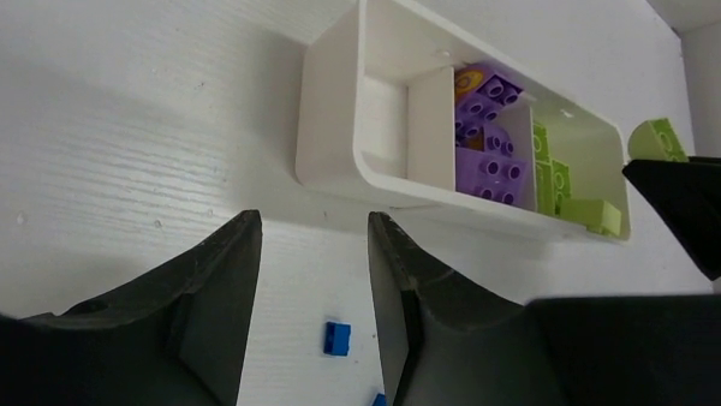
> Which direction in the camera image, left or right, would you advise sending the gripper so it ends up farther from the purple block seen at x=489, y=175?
Left.
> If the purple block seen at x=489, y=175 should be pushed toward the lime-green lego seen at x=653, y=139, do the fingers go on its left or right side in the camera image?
Left.
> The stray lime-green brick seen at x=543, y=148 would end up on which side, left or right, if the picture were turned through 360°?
Right.
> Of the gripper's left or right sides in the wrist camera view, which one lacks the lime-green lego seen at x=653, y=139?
Left.
